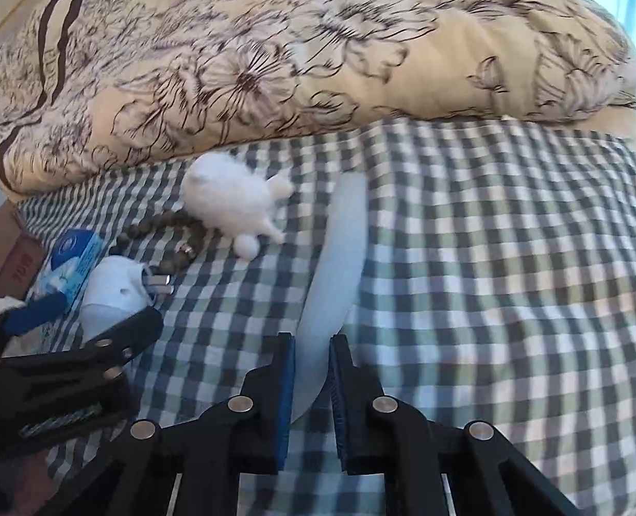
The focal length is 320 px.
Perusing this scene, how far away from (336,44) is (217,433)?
0.269m

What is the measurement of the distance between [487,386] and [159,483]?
0.133 meters

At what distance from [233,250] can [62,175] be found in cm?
29.7

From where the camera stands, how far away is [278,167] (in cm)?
23.3

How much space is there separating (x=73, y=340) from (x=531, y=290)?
11.92 inches

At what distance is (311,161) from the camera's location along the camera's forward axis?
0.230 m

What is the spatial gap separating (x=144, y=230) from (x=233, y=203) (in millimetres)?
100

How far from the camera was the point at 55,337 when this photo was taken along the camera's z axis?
0.184m

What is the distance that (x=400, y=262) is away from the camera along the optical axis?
0.557 feet

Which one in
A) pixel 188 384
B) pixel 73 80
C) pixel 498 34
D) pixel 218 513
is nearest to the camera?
pixel 218 513

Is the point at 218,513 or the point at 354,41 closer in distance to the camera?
the point at 218,513

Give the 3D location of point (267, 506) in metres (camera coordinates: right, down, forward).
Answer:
(-0.021, 0.107, 0.105)

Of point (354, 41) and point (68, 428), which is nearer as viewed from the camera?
point (68, 428)

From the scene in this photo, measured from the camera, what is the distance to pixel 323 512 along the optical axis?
0.335ft

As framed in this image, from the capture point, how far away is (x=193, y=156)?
0.916 ft

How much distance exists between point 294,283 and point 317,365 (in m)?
0.069

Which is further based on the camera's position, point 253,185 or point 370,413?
point 253,185

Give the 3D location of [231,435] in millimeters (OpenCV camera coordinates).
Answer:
(-20, 41, 63)

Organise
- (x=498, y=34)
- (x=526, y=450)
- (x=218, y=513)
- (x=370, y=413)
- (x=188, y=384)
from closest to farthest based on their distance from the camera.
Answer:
(x=218, y=513), (x=370, y=413), (x=526, y=450), (x=188, y=384), (x=498, y=34)

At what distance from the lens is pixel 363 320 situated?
5.91 inches

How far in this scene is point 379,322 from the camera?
0.149m

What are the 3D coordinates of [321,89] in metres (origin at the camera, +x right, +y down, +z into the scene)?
(0.003, -0.133, 0.226)

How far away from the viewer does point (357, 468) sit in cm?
6.0
